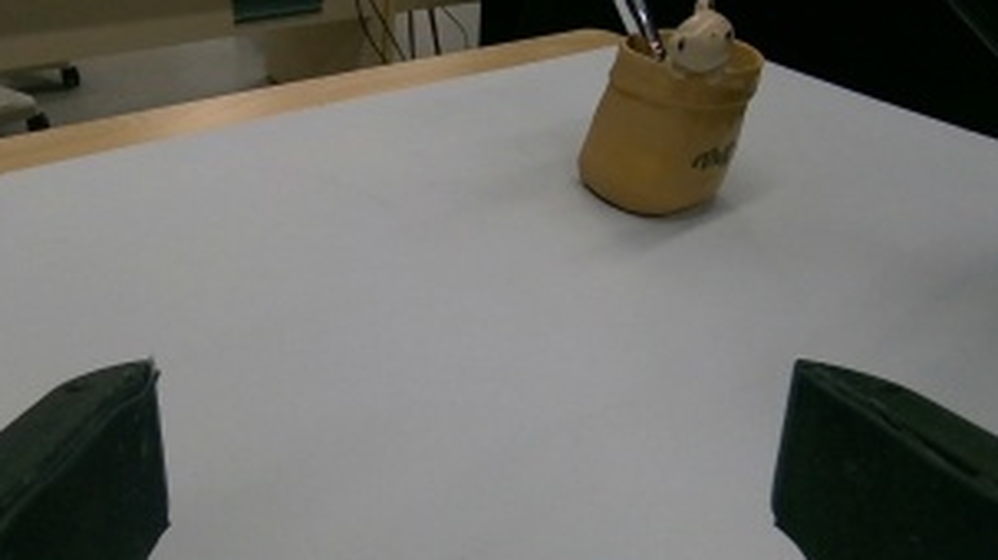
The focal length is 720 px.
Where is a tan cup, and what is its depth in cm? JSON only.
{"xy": [670, 113], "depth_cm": 35.3}
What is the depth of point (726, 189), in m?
0.42
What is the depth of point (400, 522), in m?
0.23
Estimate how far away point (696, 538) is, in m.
0.23
